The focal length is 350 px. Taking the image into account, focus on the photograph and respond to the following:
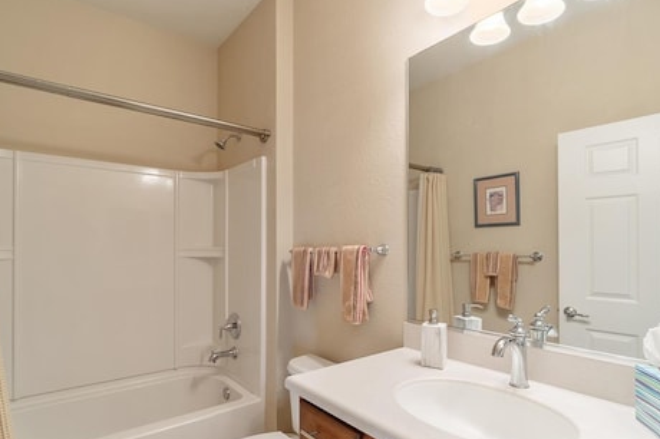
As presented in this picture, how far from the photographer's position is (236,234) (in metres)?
2.23

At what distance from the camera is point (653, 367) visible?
757 millimetres

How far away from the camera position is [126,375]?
6.68 feet

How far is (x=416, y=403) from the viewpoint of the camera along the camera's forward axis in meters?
0.96

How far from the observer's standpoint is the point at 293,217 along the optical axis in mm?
1973

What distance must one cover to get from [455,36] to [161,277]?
2.11 m

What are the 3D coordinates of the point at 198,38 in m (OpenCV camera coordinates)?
(-0.97, -1.30, 2.61)

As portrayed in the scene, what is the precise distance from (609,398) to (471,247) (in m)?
0.53

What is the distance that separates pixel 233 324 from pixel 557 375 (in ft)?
5.72

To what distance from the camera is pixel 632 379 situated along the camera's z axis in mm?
836

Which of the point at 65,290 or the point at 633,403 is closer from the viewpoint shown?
the point at 633,403

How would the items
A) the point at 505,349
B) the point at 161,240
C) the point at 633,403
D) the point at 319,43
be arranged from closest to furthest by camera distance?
the point at 633,403 < the point at 505,349 < the point at 319,43 < the point at 161,240

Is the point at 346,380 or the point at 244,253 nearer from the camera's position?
the point at 346,380

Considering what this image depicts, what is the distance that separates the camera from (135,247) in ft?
7.11

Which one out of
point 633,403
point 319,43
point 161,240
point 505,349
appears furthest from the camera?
point 161,240

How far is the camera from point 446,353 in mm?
1165

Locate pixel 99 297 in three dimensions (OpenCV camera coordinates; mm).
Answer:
(-1419, 487, 2010)

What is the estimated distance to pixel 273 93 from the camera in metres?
2.04

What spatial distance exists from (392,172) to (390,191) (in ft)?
0.25

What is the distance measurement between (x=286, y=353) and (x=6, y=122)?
2.05 metres

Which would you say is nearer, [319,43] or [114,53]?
[319,43]

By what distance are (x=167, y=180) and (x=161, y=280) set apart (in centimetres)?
68

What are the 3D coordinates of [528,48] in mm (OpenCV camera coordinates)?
(589, -504, 1134)
